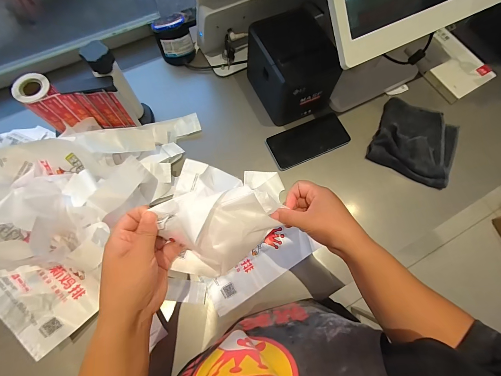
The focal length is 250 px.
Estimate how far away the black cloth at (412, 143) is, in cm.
51.4
